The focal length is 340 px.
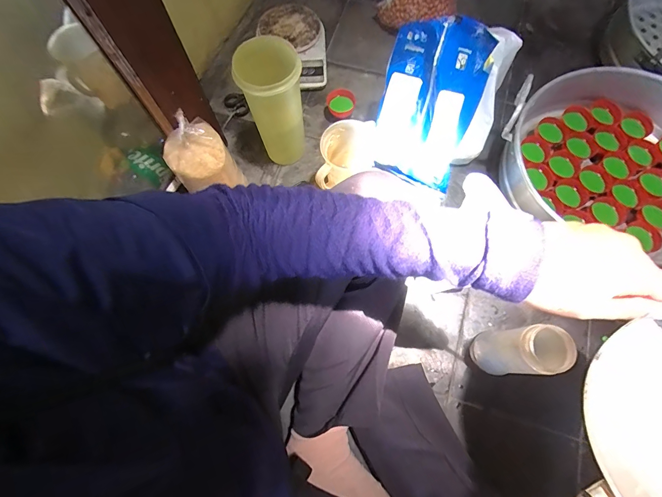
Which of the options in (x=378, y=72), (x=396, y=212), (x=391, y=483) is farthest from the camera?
(x=378, y=72)

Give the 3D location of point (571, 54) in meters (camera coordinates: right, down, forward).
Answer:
(0.498, -0.401, 0.709)

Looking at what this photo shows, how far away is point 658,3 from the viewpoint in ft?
2.387

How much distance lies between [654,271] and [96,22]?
0.560 metres

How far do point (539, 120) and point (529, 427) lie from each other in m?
0.542

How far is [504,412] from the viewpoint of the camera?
513 millimetres

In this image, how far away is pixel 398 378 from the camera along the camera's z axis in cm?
51.6

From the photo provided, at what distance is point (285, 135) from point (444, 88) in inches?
10.39

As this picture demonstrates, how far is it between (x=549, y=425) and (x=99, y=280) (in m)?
0.599

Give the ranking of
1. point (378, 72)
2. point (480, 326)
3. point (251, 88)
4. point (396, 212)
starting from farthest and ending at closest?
point (378, 72) → point (480, 326) → point (251, 88) → point (396, 212)

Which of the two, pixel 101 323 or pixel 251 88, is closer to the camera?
pixel 101 323

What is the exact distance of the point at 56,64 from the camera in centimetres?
66.1

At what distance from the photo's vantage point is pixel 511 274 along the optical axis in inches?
8.82

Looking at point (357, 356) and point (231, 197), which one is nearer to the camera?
point (231, 197)

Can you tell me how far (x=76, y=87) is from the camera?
28.00 inches

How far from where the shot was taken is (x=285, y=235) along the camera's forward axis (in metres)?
0.263

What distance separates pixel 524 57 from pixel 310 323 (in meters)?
0.705

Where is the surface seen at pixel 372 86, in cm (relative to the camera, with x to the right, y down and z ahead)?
(8.6, -33.6, 71.0)

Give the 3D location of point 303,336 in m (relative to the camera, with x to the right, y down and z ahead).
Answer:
(-0.035, 0.111, 0.430)

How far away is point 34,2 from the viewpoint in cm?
45.7

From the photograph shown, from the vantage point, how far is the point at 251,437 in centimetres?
27.7

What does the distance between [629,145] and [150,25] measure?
2.631 ft

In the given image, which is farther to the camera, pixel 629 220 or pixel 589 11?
pixel 589 11
